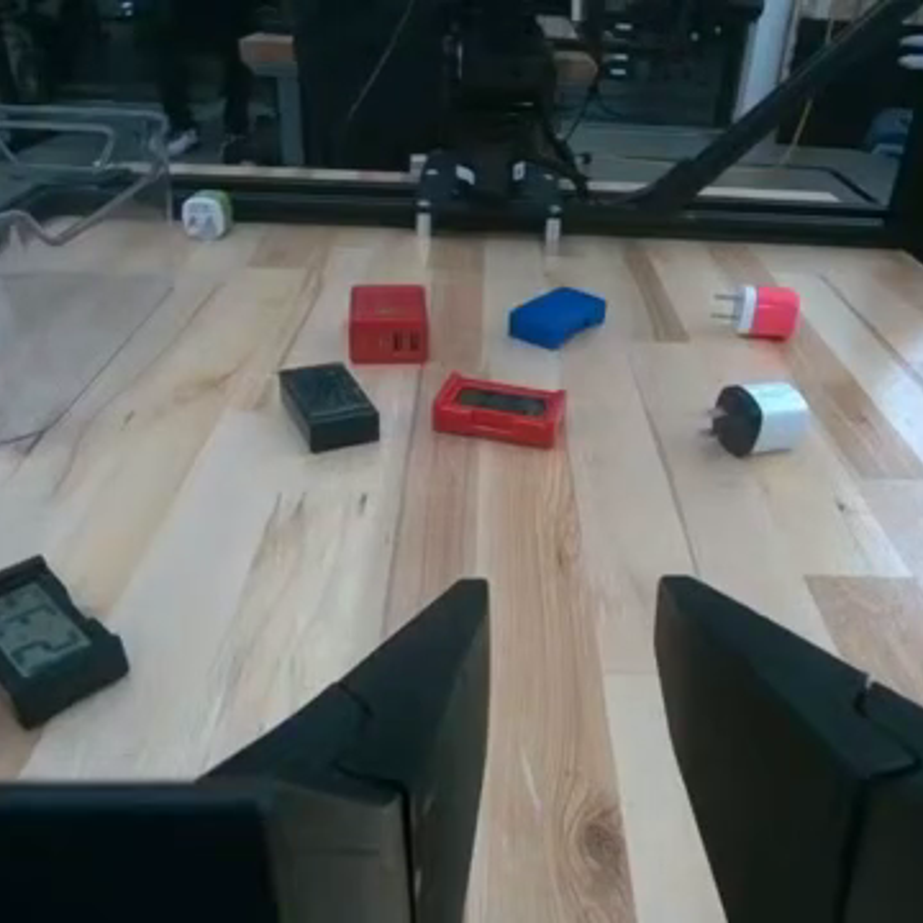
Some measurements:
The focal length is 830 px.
Out of the blue block near column 562, row 311 and the digital display near column 21, row 616, the TCP is closer to the digital display.
Along where the gripper points, the separation between its tips and the red block near column 385, row 306 is 396 mm.
Seen from the wrist camera, the red block near column 385, row 306 is offset from the fingertips by 84 mm left.
